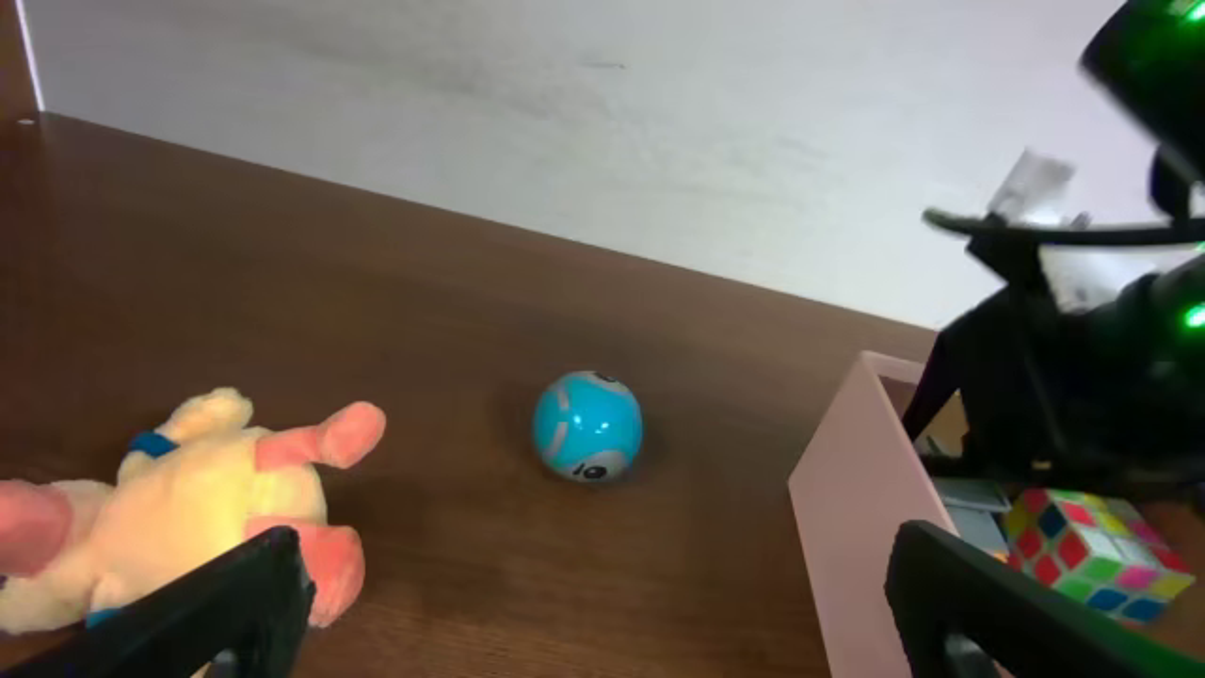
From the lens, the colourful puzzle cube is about 30.7 cm away.
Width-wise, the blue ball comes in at 5.7 cm.
